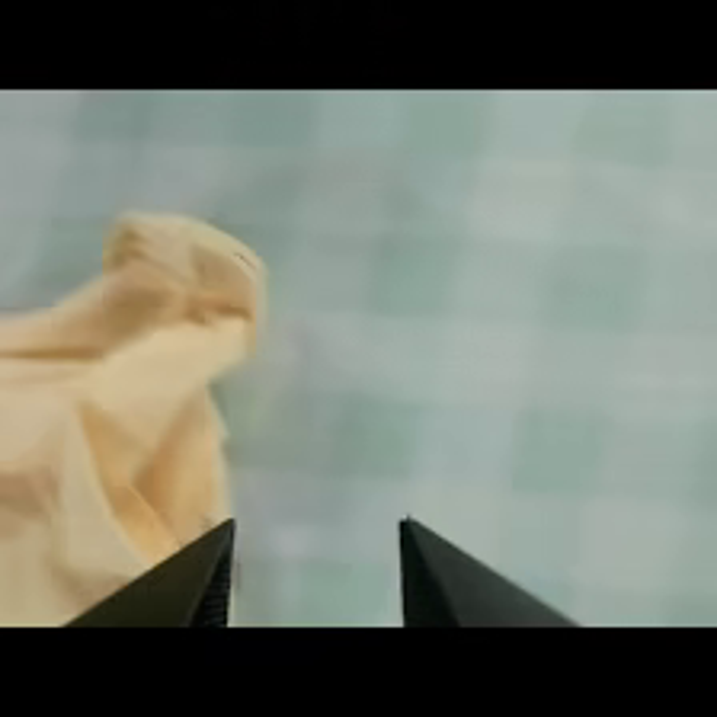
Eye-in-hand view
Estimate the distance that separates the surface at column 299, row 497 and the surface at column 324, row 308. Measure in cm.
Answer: Roughly 8.6 cm in a straight line.
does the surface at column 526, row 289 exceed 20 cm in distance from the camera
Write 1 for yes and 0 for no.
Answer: 1
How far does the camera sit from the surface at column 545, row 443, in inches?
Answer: 12.7 in, roughly.
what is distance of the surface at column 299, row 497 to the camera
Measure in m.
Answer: I'd estimate 0.325 m.
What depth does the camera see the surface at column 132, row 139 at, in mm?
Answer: Looks like 349 mm.
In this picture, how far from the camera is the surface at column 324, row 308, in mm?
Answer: Close to 334 mm.
